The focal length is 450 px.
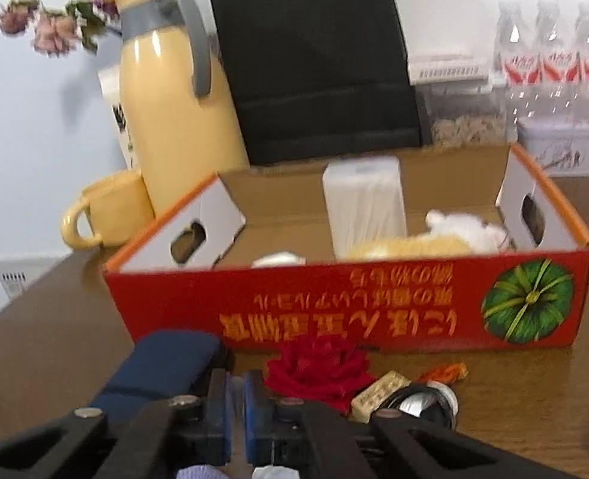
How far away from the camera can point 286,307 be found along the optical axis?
0.898ft

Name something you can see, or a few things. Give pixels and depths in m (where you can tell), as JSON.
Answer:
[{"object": "open red cardboard box", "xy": [355, 316], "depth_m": 0.266}, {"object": "black coiled cable", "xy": [427, 400]}, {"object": "plush toy", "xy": [445, 232]}, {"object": "navy pouch", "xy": [163, 364], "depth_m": 0.259}, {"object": "white container", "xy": [364, 208], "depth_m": 0.362}]

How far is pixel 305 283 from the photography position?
0.262 metres

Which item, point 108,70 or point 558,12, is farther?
point 108,70

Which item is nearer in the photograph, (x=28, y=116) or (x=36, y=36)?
(x=36, y=36)

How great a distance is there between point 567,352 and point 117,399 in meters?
0.279

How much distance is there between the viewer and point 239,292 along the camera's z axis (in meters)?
0.277

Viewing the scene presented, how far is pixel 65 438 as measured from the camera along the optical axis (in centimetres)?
6.9

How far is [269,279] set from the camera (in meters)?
0.266

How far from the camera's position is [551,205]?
0.931 ft

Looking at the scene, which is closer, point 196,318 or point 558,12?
point 196,318

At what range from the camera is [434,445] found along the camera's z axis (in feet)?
0.253

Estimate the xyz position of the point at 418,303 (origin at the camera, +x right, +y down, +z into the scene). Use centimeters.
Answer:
(7.2, 3.6, 25.0)

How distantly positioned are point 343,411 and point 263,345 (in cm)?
9.0

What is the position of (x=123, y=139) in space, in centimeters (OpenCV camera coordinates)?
(-24.7, -15.1, 61.2)

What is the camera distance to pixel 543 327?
23.8 centimetres

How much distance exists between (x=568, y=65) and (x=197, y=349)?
1.949 ft

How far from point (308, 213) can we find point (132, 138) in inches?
9.51
